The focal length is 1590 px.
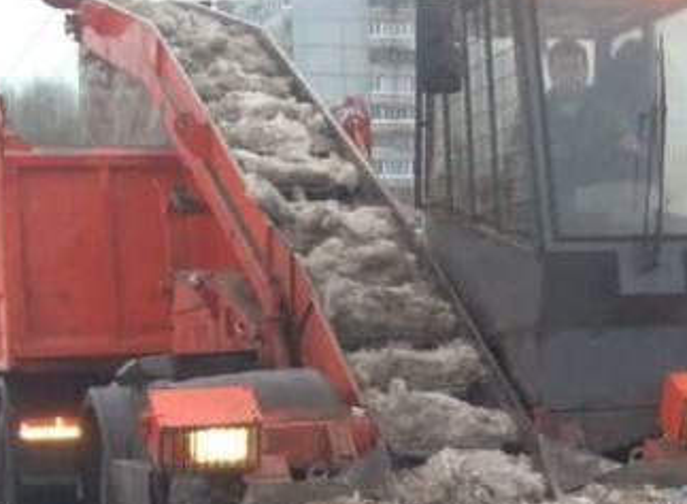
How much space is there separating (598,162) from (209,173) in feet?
8.55

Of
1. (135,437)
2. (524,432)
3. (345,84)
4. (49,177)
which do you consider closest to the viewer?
(524,432)

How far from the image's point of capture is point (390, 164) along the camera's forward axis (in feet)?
31.8

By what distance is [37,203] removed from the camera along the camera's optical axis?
406 inches

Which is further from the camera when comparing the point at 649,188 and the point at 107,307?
the point at 107,307

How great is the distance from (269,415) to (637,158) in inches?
75.9

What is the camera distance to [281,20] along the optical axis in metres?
46.0

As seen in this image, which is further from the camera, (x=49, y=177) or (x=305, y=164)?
(x=49, y=177)

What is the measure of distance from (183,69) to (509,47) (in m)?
3.06

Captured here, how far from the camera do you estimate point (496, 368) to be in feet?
23.2

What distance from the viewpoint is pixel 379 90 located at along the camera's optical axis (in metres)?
43.7

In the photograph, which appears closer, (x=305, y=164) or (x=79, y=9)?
(x=305, y=164)

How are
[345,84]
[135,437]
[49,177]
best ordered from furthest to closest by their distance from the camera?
[345,84] > [49,177] > [135,437]

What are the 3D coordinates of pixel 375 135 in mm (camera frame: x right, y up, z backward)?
(217, 789, -10730)

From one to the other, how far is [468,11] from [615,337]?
5.40ft

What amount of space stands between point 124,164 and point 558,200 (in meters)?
4.16

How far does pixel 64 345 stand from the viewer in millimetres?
10444

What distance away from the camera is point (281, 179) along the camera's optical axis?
27.7 feet

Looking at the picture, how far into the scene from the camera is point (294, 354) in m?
7.60

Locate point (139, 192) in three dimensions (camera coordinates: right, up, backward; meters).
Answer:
(-1.30, 0.38, -10.24)

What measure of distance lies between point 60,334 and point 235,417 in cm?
450

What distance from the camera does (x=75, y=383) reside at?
35.5 ft

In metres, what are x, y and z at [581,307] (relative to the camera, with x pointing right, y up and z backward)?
(1.02, -0.24, -6.77)
